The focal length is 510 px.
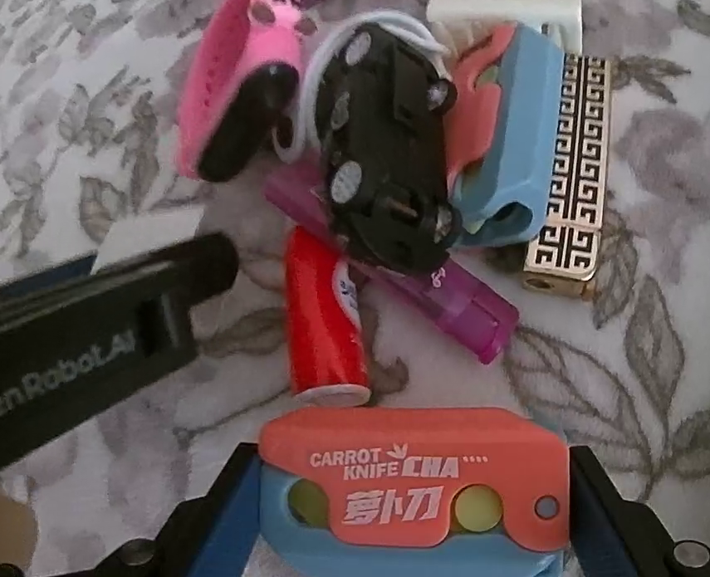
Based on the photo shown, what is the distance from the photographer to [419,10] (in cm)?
19.1

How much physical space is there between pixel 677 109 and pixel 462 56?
0.249 ft

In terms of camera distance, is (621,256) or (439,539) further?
(621,256)

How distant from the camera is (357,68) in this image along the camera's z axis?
124 mm

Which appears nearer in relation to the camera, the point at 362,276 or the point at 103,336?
the point at 103,336

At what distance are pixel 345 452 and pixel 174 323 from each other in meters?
0.044

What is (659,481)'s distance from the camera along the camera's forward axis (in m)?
0.113

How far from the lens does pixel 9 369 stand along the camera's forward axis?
0.204ft

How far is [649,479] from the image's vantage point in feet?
0.374

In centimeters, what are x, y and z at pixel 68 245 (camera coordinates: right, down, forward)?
(-14.1, -2.3, 22.3)

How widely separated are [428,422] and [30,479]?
0.199 meters

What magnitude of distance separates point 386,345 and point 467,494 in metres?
0.063

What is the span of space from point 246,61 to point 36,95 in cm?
27.8

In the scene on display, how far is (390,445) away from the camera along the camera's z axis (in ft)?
0.333

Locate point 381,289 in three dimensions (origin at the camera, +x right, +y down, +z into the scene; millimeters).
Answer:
(8, 0, 158)

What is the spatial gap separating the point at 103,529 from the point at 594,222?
20.5 centimetres

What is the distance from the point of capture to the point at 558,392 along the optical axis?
0.428 feet

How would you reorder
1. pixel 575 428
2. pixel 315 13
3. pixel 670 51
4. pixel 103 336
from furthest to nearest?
pixel 315 13, pixel 670 51, pixel 575 428, pixel 103 336

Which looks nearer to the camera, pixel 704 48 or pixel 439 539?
pixel 439 539

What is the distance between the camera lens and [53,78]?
11.55 inches

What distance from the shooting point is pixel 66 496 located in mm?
181

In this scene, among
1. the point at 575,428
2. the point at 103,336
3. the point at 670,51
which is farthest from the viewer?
the point at 670,51

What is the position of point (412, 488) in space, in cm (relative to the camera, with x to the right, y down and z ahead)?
(1.1, 4.1, 9.8)
